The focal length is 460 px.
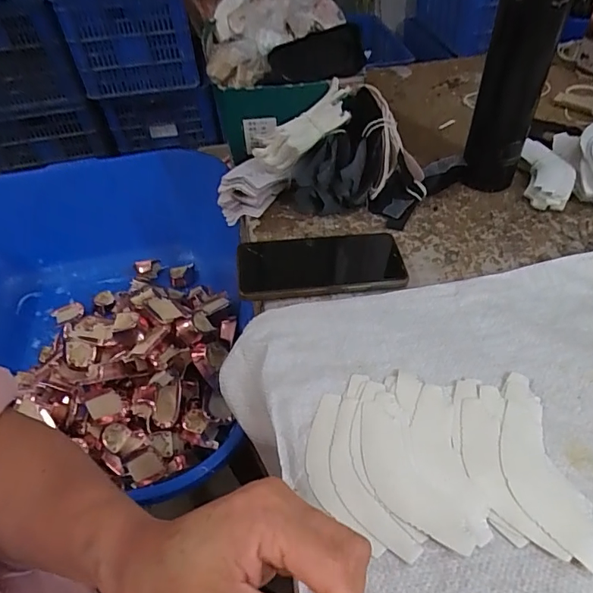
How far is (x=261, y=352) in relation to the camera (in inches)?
15.65

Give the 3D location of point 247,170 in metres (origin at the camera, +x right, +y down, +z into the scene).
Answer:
(-0.054, -0.142, 0.534)

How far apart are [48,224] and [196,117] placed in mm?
1090

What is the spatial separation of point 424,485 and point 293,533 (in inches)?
6.03

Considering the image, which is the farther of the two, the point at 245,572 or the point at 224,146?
the point at 224,146

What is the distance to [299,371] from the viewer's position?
1.236 feet

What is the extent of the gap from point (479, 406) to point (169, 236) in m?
0.64

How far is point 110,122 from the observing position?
1.75 metres

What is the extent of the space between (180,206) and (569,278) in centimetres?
61.4

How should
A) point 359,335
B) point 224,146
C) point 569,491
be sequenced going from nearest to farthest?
1. point 569,491
2. point 359,335
3. point 224,146

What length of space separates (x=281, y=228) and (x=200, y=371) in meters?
0.18

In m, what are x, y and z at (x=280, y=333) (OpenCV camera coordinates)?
(-0.014, 0.033, 0.404)

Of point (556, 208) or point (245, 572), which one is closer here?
point (245, 572)

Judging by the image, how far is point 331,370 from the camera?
14.84 inches

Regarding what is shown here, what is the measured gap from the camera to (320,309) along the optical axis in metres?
0.42

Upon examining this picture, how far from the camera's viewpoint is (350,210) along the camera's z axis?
1.763ft

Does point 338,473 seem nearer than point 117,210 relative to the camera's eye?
Yes

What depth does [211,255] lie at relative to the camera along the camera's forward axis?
838 mm

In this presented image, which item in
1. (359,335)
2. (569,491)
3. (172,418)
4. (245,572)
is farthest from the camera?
(172,418)

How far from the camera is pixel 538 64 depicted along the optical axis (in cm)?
49.3

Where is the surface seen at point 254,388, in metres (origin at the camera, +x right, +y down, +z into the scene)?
(-0.035, 0.078, 0.387)

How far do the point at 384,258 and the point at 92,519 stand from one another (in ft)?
1.14

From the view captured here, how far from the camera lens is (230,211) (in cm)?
54.7
